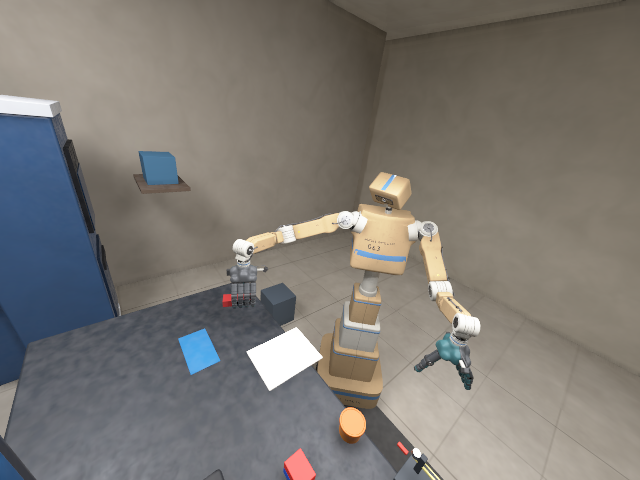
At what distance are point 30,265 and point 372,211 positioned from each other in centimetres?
209.3

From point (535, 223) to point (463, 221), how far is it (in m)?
0.78

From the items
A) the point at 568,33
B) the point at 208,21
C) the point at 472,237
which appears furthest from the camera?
the point at 472,237

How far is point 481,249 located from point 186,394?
3686mm

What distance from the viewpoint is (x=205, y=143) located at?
8.715ft

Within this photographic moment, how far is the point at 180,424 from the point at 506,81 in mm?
4134

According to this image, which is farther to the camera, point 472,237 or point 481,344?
point 472,237

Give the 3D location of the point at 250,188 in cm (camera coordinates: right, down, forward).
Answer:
(-91.4, -67.7, 320.2)

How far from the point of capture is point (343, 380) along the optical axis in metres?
1.82

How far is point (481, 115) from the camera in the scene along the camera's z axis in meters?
3.07

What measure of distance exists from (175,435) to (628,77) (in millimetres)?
4108

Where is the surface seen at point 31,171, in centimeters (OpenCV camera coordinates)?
(-157.7, -37.4, 133.1)

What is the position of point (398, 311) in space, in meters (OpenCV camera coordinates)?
(0.937, 0.854, 2.908)

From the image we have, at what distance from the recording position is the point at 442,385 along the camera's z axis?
2.11 m

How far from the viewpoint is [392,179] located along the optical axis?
1287mm

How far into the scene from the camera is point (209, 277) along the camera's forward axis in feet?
9.97

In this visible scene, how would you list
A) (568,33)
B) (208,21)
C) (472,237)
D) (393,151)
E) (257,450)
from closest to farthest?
1. (257,450)
2. (208,21)
3. (568,33)
4. (472,237)
5. (393,151)

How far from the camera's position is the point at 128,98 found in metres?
2.14

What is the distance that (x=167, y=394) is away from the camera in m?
0.92

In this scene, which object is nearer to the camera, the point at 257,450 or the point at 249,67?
the point at 257,450

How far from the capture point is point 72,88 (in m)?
1.92

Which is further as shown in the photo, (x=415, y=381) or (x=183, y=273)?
(x=183, y=273)

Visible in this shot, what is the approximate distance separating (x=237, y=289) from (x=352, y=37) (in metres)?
3.68
